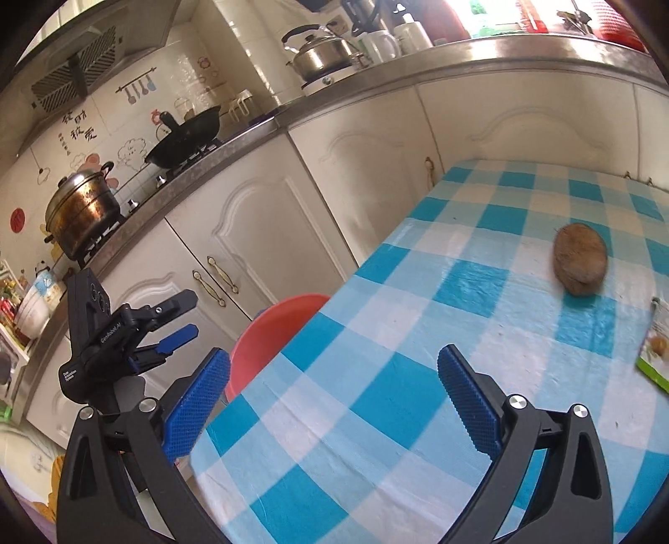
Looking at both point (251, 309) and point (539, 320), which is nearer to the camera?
point (539, 320)

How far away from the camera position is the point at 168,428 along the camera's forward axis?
0.057 meters

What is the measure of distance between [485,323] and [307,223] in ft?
2.209

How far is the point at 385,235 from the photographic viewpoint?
2.375 feet

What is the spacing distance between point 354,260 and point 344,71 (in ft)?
2.189

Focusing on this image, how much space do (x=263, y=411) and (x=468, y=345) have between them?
0.174 m

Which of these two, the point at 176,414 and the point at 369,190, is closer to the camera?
the point at 176,414

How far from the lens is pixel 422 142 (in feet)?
1.435

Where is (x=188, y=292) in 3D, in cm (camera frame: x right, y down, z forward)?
(-13.1, 1.3, 20.2)

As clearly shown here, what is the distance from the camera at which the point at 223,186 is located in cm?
58.2

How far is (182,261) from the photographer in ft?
1.810

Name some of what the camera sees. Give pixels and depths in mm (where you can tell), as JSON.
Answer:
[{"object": "steamer pot", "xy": [82, 213]}, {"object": "green-edged packet", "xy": [657, 356]}, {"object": "wok", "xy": [188, 138], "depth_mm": 607}, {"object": "bin", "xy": [272, 334], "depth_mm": 448}, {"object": "brown potato", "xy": [580, 264]}]

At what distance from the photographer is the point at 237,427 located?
18.9cm

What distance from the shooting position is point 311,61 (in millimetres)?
620

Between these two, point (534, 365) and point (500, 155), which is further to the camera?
point (500, 155)

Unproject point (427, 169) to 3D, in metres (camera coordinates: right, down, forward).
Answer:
(0.188, -0.223, 0.476)

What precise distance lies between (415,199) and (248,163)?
43.6cm

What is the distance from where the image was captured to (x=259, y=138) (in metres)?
0.594
